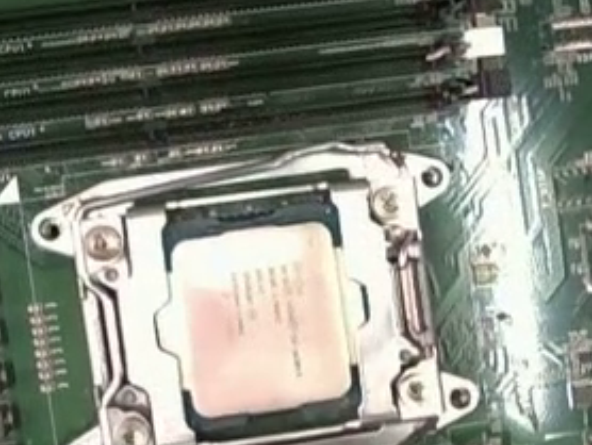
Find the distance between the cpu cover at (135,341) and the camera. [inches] 7.8 in
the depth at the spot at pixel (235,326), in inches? 7.8 in
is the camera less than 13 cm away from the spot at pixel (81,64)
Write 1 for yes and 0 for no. 0
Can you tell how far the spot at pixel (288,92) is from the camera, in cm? 20.7 cm
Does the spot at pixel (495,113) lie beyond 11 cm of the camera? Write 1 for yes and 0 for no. 1
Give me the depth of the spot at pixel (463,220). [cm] 21.4 cm
